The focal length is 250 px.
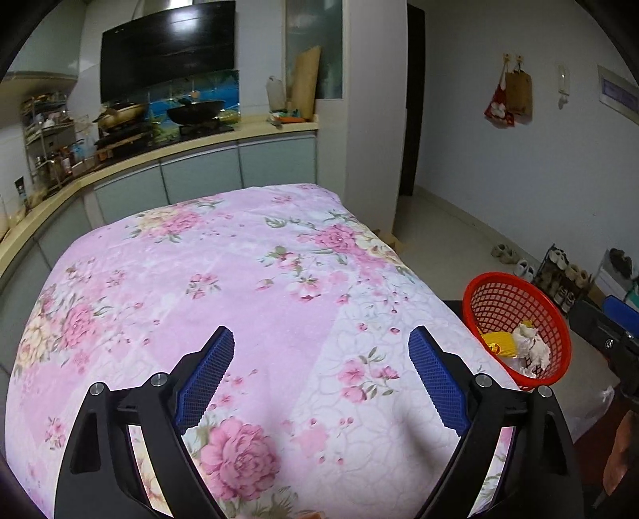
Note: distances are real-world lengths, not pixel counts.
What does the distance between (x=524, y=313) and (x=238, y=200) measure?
1.948 ft

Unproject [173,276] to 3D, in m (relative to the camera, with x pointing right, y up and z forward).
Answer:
(-0.199, -0.015, 0.295)

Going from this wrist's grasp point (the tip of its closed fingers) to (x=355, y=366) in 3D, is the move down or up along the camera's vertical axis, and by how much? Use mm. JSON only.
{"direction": "down", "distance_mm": 52}

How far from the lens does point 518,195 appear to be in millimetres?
1359

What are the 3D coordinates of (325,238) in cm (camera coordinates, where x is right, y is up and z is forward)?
(0.9, 3.9, 35.4)

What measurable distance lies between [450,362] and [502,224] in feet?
6.955

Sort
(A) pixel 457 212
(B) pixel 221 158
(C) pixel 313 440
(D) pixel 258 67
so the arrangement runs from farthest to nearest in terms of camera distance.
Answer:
1. (A) pixel 457 212
2. (D) pixel 258 67
3. (B) pixel 221 158
4. (C) pixel 313 440

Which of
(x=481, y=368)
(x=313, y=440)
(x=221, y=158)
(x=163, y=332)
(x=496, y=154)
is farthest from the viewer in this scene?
(x=496, y=154)

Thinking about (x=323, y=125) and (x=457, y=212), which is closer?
(x=323, y=125)

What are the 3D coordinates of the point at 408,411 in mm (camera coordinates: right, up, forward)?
(71, -115, 162)

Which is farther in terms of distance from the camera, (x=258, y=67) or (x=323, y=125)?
(x=258, y=67)

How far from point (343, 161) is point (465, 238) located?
4.253 feet

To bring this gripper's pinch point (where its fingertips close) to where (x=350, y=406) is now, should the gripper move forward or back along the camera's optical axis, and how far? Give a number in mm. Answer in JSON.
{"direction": "forward", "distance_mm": 39}

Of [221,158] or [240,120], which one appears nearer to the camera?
[221,158]

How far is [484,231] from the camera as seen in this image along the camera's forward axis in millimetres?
1754

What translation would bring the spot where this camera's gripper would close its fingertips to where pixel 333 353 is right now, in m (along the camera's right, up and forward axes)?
(0.013, -0.044, 0.081)

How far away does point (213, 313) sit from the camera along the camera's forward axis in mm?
248

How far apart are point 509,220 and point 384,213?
4.026ft

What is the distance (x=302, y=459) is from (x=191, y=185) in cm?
111.3

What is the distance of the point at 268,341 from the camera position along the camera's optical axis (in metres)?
0.224

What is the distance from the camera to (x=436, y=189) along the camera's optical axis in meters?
2.136

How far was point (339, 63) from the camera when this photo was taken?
0.730 metres

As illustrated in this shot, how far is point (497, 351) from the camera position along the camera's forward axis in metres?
0.246

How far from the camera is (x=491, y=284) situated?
0.329 metres

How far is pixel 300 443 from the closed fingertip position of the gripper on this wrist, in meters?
0.098

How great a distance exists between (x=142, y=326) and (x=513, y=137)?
2.167m

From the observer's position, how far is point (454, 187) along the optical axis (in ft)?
6.337
